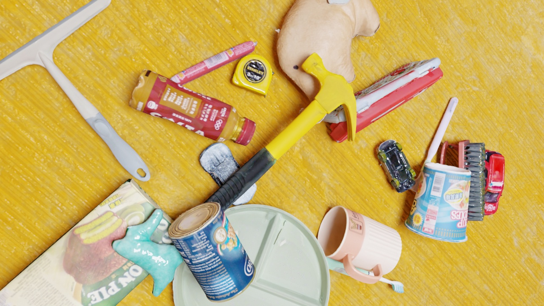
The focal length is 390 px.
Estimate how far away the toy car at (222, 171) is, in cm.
58.7
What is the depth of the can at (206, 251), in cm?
51.1
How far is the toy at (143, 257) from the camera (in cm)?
50.0
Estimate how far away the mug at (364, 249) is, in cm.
60.5
